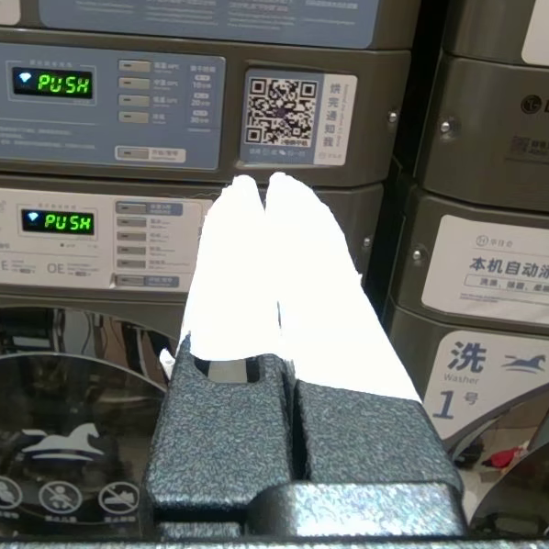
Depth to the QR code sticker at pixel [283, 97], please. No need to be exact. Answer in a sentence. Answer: The QR code sticker at pixel [283, 97] lies at roughly 54 centimetres from the camera.
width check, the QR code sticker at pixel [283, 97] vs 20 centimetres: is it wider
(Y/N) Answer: N
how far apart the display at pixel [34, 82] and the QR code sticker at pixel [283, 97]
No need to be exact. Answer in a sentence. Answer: The direct distance between the display at pixel [34, 82] and the QR code sticker at pixel [283, 97] works out to 22 centimetres.
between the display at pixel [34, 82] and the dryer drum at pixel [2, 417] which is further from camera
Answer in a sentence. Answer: Comparing the dryer drum at pixel [2, 417] and the display at pixel [34, 82], the more distant object is the dryer drum.
